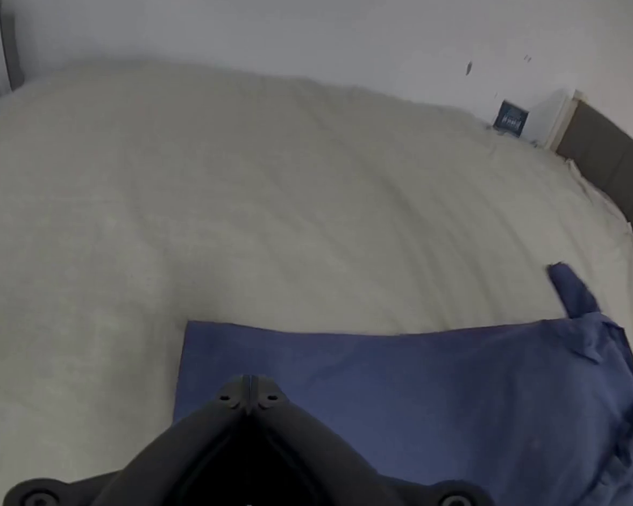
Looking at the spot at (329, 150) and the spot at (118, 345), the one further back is the spot at (329, 150).
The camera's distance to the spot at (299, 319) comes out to 23.2 centimetres.
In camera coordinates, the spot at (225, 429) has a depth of 7.4 centimetres.
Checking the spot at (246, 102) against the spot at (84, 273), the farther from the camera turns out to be the spot at (246, 102).
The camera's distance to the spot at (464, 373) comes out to 22.5 centimetres.
